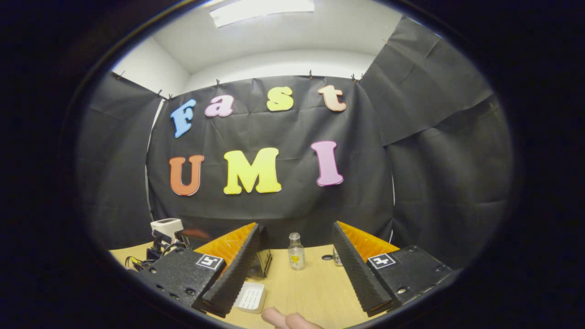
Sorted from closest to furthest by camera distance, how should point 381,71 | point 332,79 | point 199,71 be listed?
point 381,71
point 332,79
point 199,71

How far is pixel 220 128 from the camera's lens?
88.6 centimetres

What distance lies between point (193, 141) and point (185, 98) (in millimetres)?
538

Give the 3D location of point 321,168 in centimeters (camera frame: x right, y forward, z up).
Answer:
(15.9, 84.3, -0.7)

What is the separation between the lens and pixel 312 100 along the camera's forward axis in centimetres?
94.8

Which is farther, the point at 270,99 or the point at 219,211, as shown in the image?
the point at 270,99

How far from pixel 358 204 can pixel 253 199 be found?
62.6 centimetres

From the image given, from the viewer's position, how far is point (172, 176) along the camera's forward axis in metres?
0.758

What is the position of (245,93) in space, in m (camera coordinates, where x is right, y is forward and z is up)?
(-0.370, 0.947, 0.639)

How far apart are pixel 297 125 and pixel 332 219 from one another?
69.3cm

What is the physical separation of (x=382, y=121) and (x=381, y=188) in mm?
511

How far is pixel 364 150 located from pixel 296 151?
1.433ft

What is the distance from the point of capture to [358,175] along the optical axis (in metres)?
0.841

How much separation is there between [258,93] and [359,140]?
0.821 meters

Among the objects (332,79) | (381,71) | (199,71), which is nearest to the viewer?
(381,71)

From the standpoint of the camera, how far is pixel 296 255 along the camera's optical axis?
452 mm

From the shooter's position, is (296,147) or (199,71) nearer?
(296,147)

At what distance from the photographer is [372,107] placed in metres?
0.902

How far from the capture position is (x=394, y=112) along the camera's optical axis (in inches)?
26.94

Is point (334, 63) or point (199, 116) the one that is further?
point (334, 63)

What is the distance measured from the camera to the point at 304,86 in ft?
3.216

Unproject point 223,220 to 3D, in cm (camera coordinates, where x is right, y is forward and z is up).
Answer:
(-42.1, 76.0, -36.3)

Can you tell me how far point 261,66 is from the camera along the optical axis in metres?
1.323
